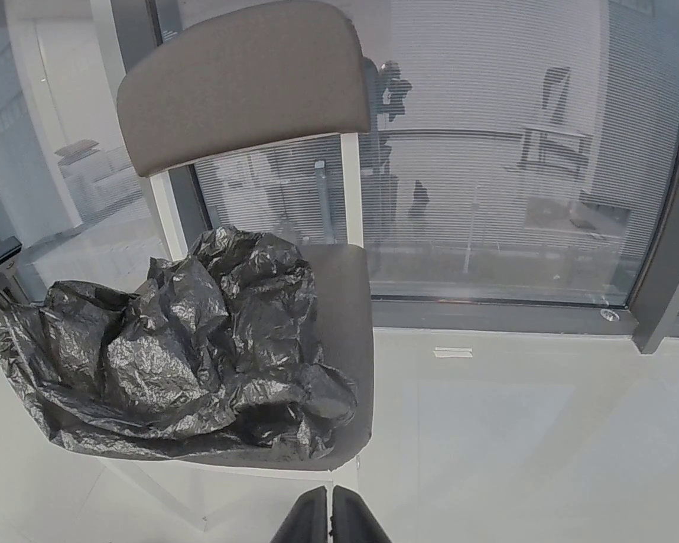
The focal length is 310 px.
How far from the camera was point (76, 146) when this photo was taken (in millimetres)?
880

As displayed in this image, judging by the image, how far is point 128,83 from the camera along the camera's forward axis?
1.306 ft

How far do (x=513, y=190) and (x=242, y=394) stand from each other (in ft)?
2.868

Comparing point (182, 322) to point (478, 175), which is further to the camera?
point (478, 175)

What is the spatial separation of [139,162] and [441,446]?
817 millimetres

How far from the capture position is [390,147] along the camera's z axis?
804mm

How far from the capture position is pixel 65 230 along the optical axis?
1069 mm

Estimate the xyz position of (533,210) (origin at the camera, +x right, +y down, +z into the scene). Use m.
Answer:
(0.551, -0.192, 0.802)

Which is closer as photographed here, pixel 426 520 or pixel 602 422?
pixel 426 520

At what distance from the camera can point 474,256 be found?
0.904 metres

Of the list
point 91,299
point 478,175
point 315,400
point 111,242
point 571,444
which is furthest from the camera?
point 111,242

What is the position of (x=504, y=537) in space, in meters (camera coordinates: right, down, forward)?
(0.326, 0.483, 0.398)

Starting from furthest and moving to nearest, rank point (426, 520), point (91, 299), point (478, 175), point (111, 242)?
point (111, 242) → point (478, 175) → point (426, 520) → point (91, 299)

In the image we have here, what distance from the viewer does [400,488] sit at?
1.707ft

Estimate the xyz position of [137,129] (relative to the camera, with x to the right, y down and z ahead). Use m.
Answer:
(-0.317, -0.241, 0.426)

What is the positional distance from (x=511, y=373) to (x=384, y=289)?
46.7 centimetres

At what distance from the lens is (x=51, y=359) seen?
20.4 cm

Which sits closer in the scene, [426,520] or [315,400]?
[315,400]

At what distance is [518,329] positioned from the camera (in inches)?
34.53

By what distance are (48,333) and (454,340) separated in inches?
36.92

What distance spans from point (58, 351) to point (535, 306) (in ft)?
3.703

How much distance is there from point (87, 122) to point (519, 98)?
130.8 centimetres

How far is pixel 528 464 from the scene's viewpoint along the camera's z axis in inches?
20.56
